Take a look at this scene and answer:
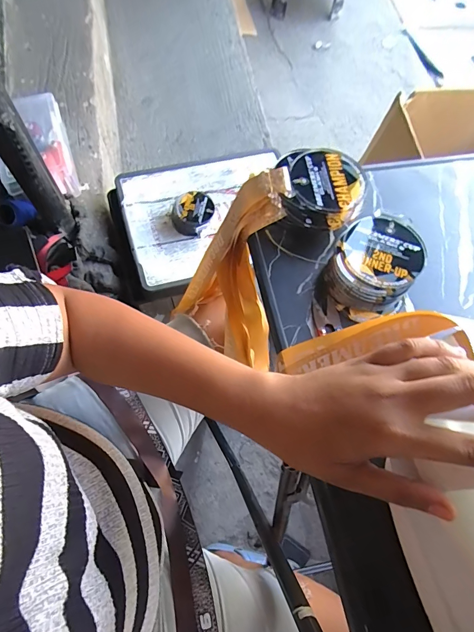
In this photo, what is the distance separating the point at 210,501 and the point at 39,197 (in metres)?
0.779

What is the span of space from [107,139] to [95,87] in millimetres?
109

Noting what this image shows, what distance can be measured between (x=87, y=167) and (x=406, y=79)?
1.401 meters

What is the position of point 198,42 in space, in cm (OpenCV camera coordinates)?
(-13.1, -82.4, 129.1)

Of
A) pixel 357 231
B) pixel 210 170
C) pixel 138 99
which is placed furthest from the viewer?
pixel 138 99

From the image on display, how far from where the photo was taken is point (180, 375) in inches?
10.67

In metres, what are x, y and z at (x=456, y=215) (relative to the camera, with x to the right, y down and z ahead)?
(0.233, -0.097, 0.420)

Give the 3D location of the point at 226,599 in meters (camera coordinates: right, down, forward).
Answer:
(-0.013, 0.382, 0.400)

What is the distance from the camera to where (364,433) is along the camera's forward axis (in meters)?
0.201

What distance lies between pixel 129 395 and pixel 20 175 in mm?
422

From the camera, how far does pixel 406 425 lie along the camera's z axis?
0.647 feet

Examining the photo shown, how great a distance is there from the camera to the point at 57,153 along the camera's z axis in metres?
0.777

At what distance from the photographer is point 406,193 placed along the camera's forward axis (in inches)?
16.95

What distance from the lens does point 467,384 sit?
19.7cm

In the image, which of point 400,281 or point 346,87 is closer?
point 400,281

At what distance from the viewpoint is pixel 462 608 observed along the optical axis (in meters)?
0.193

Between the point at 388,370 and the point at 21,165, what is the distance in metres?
0.619

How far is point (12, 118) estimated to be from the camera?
0.532m

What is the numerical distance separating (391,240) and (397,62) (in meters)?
1.700

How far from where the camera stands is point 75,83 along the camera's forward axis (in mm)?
952

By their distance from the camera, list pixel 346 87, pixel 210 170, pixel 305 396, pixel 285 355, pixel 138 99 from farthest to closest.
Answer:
1. pixel 346 87
2. pixel 138 99
3. pixel 210 170
4. pixel 285 355
5. pixel 305 396

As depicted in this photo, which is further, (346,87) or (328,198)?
(346,87)

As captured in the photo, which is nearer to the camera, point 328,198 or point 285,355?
point 285,355
